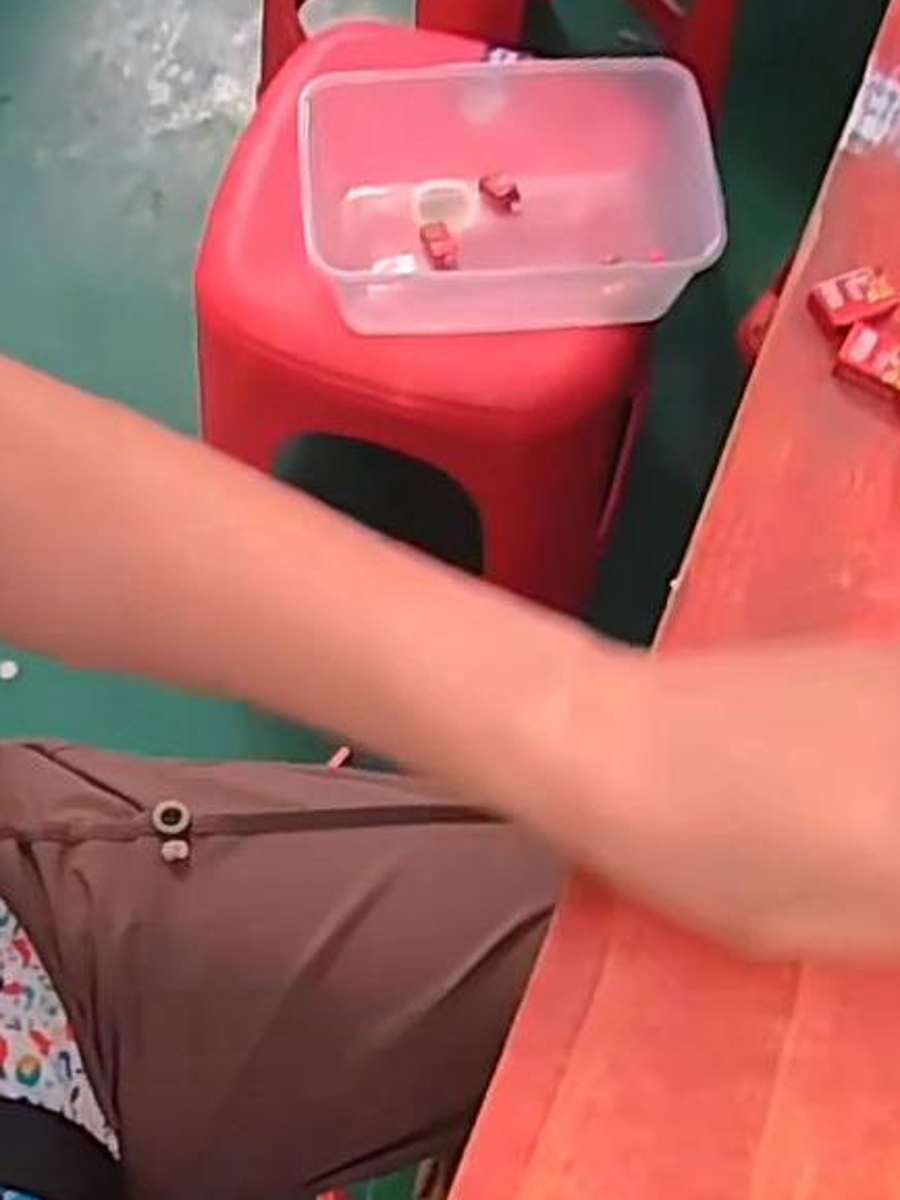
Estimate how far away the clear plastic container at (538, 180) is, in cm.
74.2
